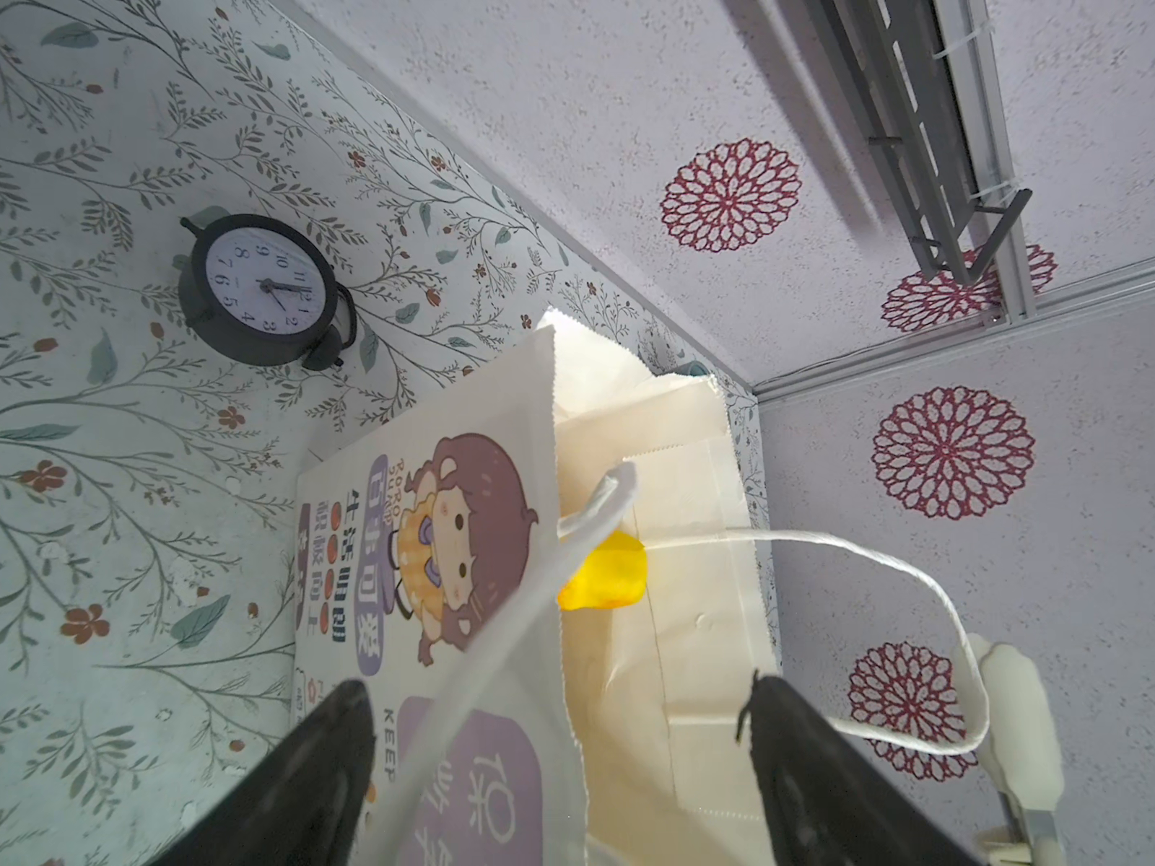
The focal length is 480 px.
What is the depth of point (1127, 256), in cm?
65.1
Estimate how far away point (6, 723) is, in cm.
22.7
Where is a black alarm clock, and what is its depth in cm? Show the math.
Location: (259, 290)
Endpoints: (265, 365), (270, 218)
Size in the image = √((270 - 265)² + (365 - 218)²) = 147 px
Physical size ≈ 9.5 cm
Depth = focal length · physical size / size in the image = 480 · 9.5 / 147 = 31.0 cm
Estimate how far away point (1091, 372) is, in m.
0.683
